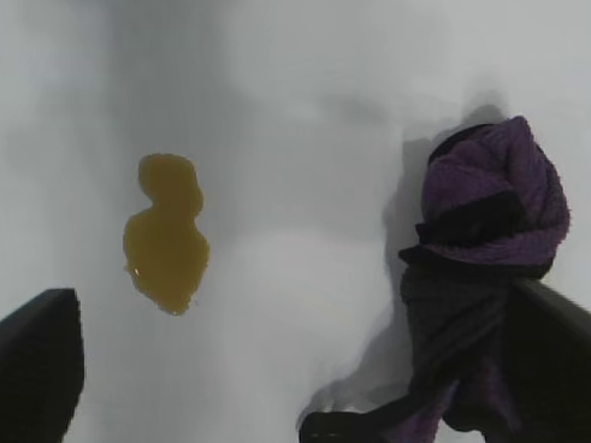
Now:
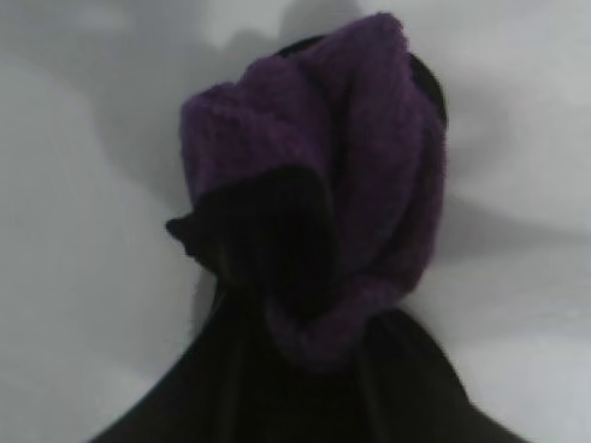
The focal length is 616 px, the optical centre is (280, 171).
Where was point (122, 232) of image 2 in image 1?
[72, 260]
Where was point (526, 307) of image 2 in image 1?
[249, 255]
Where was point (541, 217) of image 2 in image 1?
[245, 211]
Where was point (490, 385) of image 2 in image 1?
[242, 296]
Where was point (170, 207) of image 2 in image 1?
[91, 243]
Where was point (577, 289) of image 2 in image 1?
[267, 241]
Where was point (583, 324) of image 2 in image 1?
[274, 257]
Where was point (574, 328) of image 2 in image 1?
[270, 260]
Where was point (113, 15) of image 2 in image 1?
[52, 159]
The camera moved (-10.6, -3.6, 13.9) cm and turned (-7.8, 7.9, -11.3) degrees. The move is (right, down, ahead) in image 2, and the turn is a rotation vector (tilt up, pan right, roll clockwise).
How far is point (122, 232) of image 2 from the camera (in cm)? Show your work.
In image 1: (72, 260)
Lens distortion: small
With the camera's turn undone = (72, 260) rotated by (7.8, -7.9, 11.3) degrees = (-32, 125)
Parallax in x = -32 - 122 = -154 px
Pixels from centre = -32 - 280 = -312 px
Depth = (focal length · move right - pixels from centre · move ahead) / parallax = (616 · (-10.6) - (-312) · 13.9) / (-154) = (-6529.6 - (-4336.8)) / (-154) = -2192.8 / (-154) = 14.2 cm
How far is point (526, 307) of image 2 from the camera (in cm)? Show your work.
In image 1: (249, 255)
Lens distortion: small
With the camera's turn undone = (249, 255) rotated by (7.8, -7.9, 11.3) degrees = (156, 156)
Parallax in x = 156 - 526 = -370 px
Pixels from centre = 156 - 280 = -124 px
Depth = (focal length · move right - pixels from centre · move ahead) / parallax = (616 · (-10.6) - (-124) · 13.9) / (-370) = (-6529.6 - (-1723.6)) / (-370) = -4806 / (-370) = 13.0 cm
